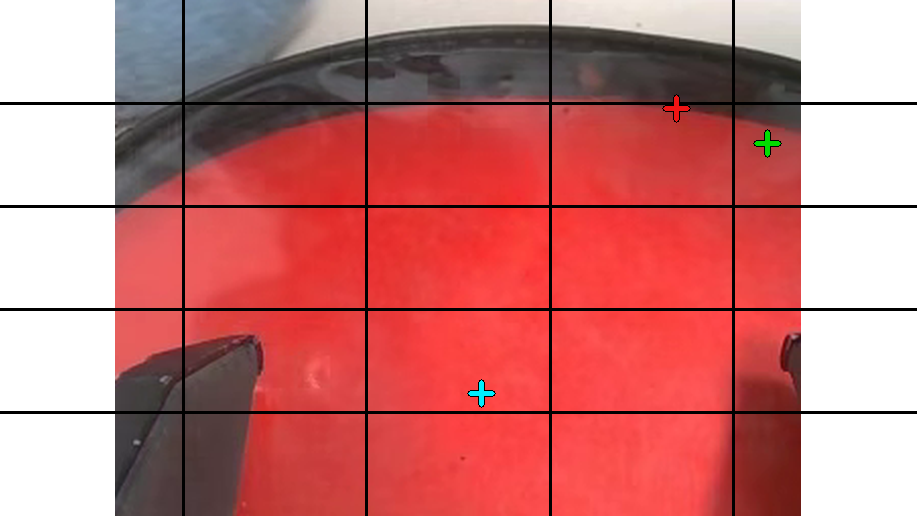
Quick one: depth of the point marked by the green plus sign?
136 millimeters.
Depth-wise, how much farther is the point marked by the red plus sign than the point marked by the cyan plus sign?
34 millimeters.
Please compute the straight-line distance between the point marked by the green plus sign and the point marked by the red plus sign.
17 millimeters.
